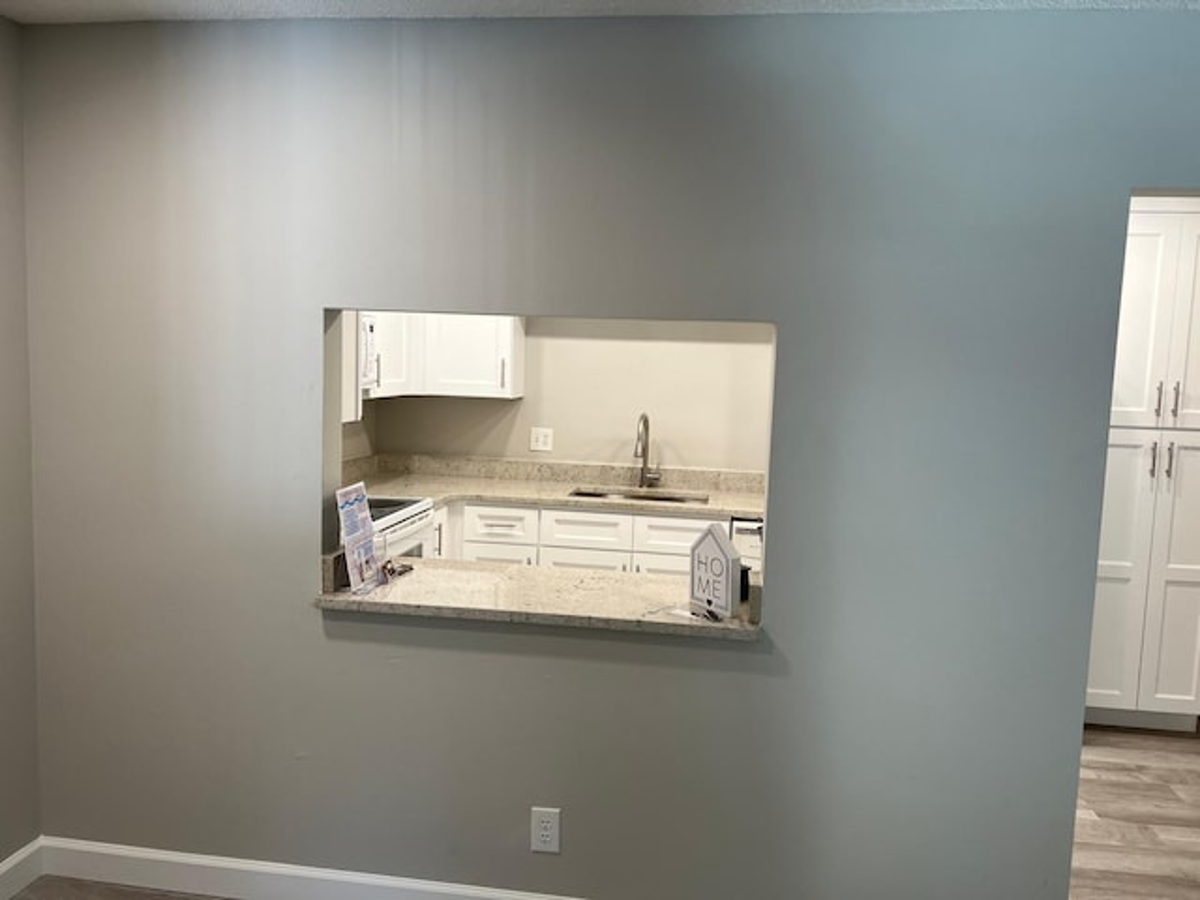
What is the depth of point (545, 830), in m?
2.45
